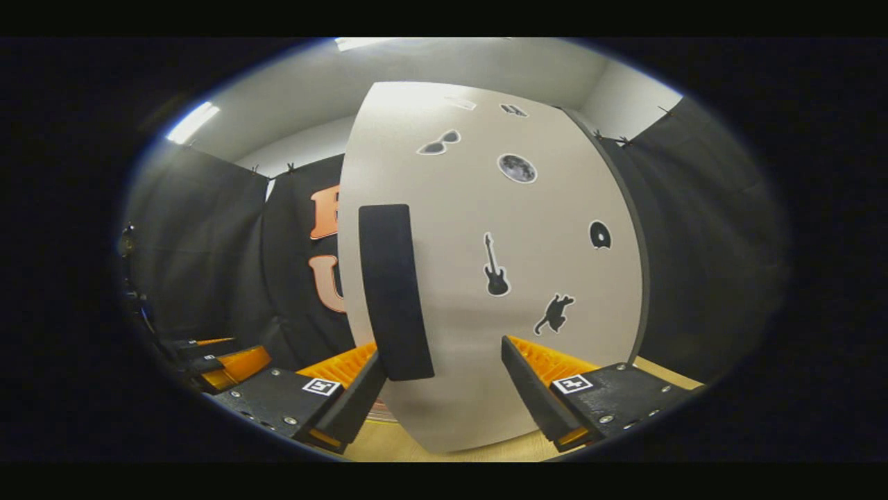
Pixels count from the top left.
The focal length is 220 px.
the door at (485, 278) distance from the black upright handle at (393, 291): 3 inches
